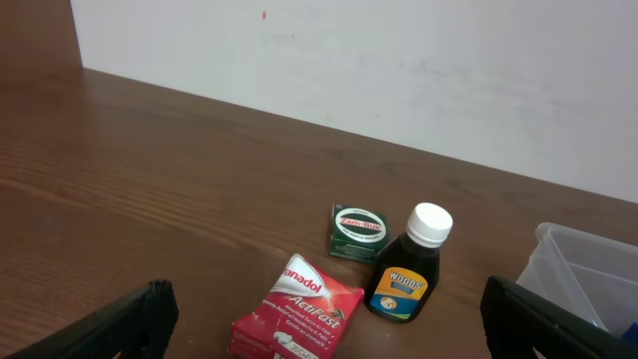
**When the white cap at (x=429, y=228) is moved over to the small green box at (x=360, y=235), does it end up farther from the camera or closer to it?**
farther

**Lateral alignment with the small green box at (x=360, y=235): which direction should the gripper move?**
right

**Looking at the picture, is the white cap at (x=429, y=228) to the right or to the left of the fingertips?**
right

